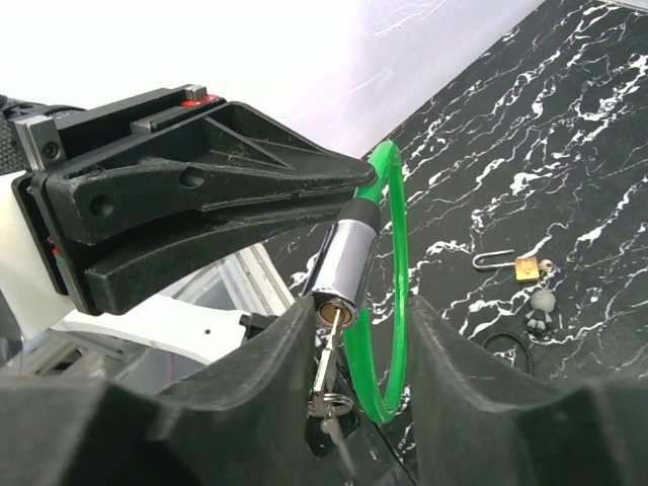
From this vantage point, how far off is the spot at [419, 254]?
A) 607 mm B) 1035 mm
A
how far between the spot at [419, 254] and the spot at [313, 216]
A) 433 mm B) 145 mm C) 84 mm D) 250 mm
A
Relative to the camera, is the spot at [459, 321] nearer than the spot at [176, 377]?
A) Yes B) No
A
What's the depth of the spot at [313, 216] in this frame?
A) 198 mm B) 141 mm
A
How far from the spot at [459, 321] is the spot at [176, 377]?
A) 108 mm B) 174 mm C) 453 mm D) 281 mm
C
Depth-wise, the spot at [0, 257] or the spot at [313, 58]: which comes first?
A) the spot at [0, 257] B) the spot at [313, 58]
A
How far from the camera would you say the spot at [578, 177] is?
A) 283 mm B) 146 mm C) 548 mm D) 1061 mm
C
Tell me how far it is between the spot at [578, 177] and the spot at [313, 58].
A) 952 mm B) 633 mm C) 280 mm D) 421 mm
D
